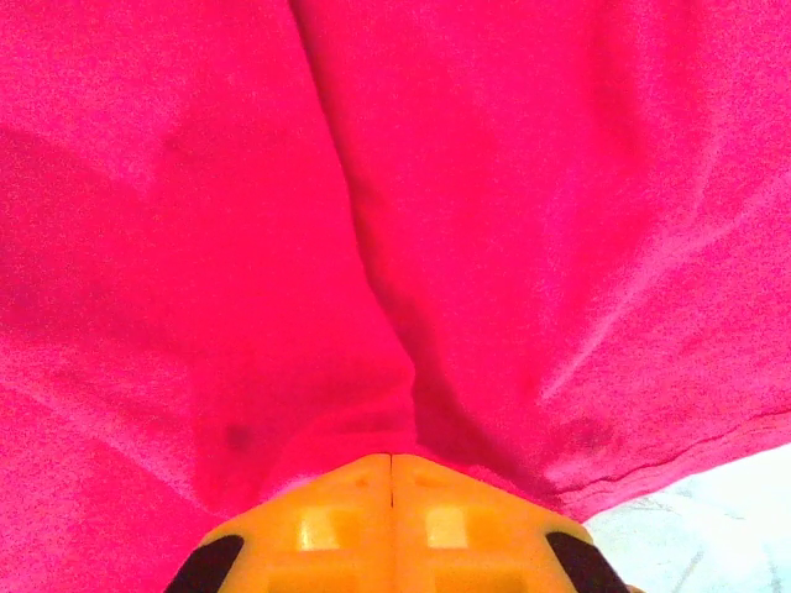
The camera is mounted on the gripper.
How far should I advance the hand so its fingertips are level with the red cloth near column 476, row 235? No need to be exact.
Around 5 centimetres
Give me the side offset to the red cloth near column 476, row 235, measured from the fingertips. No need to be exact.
Right 2 centimetres
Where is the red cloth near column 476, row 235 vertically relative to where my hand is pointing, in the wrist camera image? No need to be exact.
Up 3 centimetres
